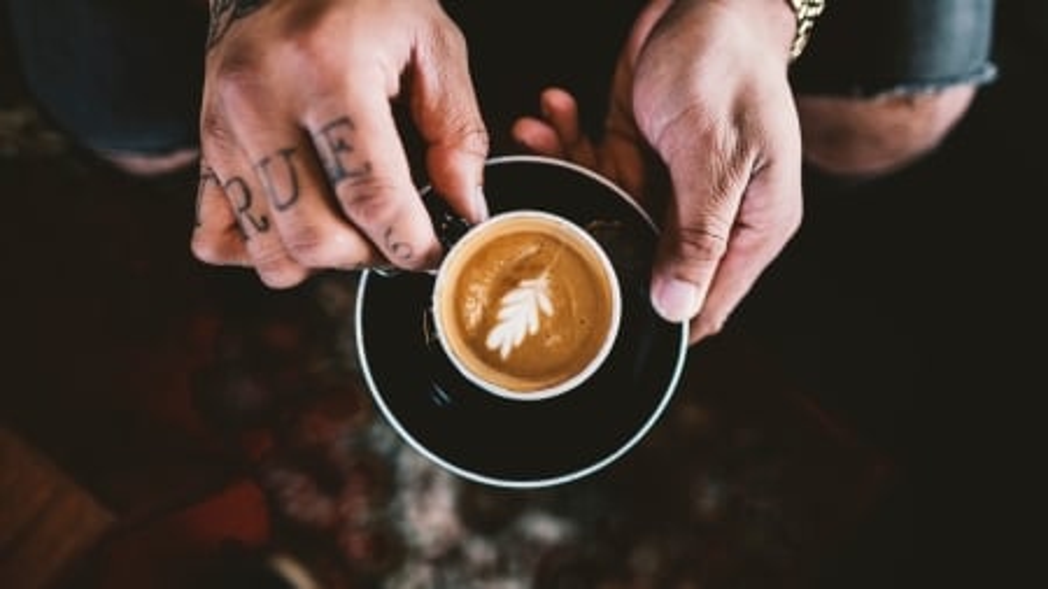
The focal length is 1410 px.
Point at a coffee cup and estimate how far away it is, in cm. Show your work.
Pixel: (527, 306)
Edges: (490, 220), (564, 392)
Apparent size = sqrt((564 - 490)**2 + (392 - 220)**2) = 187 px
Physical size ~ 8.0 cm
Distance from the camera = focal length * physical size / apparent size = 1410 * 8.0 / 187 = 60.3 cm
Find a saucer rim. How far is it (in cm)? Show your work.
Pixel: (527, 480)
Edges: (420, 452), (657, 233)
Apparent size = sqrt((657 - 420)**2 + (452 - 233)**2) = 323 px
Physical size ~ 14.0 cm
Distance from the camera = focal length * physical size / apparent size = 1410 * 14.0 / 323 = 61.1 cm
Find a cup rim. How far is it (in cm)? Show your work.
Pixel: (562, 382)
Edges: (476, 226), (583, 382)
Apparent size = sqrt((583 - 476)**2 + (382 - 226)**2) = 189 px
Physical size ~ 7.8 cm
Distance from the camera = focal length * physical size / apparent size = 1410 * 7.8 / 189 = 58.2 cm
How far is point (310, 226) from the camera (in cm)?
54.2
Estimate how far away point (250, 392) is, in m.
0.782
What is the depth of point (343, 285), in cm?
80.8
